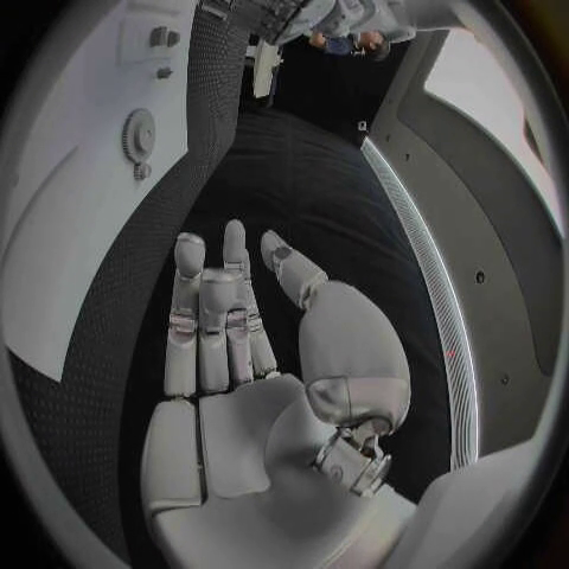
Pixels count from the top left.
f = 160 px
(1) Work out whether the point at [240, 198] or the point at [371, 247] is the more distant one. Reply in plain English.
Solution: Of the point at [240, 198] and the point at [371, 247], the one farther from the camera is the point at [371, 247].
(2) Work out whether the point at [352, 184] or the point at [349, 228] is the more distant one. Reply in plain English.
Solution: Of the point at [352, 184] and the point at [349, 228], the one farther from the camera is the point at [352, 184].
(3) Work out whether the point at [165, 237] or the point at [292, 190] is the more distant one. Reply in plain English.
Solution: Of the point at [165, 237] and the point at [292, 190], the one farther from the camera is the point at [292, 190].
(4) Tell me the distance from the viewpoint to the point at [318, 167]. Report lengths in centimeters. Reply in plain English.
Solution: In camera coordinates, the point at [318, 167] has a depth of 145.6 cm.
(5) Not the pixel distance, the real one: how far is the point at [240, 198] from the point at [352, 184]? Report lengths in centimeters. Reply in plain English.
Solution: The Euclidean distance from the point at [240, 198] to the point at [352, 184] measures 130.8 cm.
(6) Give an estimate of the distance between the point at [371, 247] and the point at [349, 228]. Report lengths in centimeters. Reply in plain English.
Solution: The point at [349, 228] lies at a distance from the point at [371, 247] of about 22.0 cm.
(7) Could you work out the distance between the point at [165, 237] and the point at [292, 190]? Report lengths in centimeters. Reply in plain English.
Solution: The segment joining the point at [165, 237] and the point at [292, 190] has a length of 104.0 cm.
